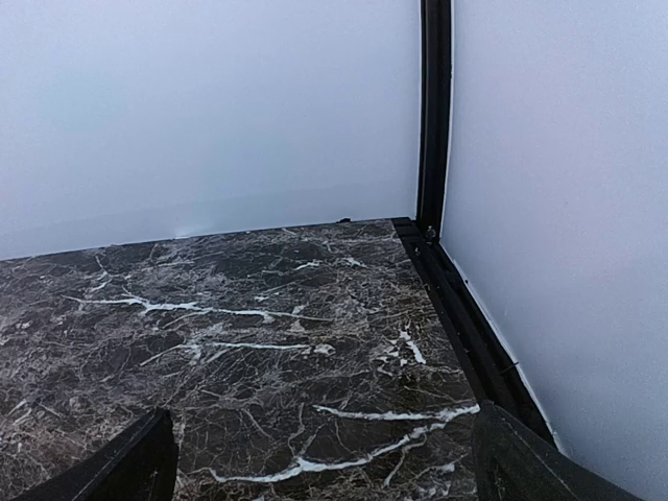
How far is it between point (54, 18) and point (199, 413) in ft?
1.694

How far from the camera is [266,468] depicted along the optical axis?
195 millimetres

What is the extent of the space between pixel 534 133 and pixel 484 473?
25.9 cm

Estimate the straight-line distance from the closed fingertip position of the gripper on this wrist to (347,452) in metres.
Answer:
0.134

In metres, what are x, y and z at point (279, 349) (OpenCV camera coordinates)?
(-0.037, 0.080, 0.284)

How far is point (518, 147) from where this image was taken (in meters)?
0.274

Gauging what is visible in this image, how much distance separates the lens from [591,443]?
169 mm

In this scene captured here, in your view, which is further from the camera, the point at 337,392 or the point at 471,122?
the point at 471,122

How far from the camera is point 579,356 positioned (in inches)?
7.73

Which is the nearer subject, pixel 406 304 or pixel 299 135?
pixel 406 304

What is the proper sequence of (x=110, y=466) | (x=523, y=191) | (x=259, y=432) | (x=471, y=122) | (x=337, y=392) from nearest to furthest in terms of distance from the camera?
(x=110, y=466)
(x=259, y=432)
(x=337, y=392)
(x=523, y=191)
(x=471, y=122)

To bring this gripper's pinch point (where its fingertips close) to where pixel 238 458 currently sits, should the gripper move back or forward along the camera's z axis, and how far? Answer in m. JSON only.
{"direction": "forward", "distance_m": 0.107}

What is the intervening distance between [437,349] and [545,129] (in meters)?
0.194

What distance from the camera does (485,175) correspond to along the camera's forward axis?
344mm

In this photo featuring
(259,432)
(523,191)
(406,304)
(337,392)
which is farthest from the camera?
(406,304)

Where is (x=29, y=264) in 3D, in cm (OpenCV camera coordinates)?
(-45.9, 2.1, 42.7)

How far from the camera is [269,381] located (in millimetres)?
257

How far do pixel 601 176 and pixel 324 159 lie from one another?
0.342 meters

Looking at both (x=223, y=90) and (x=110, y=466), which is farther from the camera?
(x=223, y=90)

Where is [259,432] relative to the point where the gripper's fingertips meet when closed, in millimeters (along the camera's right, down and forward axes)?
(-44, 70, 124)

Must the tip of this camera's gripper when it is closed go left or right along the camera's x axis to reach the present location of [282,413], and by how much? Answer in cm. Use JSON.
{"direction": "left", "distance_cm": 3.0}

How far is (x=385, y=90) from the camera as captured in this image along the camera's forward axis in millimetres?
419

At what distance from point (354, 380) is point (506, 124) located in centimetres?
26.0

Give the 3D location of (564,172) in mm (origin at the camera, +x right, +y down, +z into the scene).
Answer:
(172, -56, 213)

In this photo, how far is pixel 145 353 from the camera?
0.282 m

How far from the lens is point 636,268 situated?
14.8 cm

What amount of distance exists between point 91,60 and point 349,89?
34.6cm
